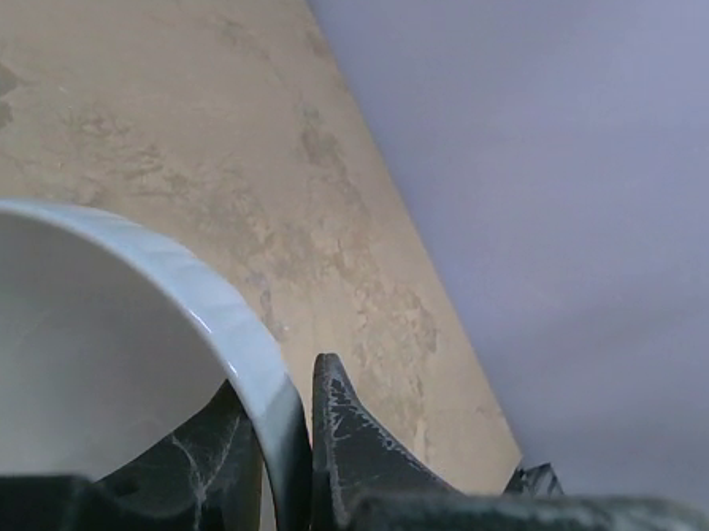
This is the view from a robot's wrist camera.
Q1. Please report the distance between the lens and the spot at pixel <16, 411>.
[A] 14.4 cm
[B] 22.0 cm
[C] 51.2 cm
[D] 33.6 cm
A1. A

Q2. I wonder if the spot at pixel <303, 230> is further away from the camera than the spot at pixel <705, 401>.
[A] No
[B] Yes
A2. A

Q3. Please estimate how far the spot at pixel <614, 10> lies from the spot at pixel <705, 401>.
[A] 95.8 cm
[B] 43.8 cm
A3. B

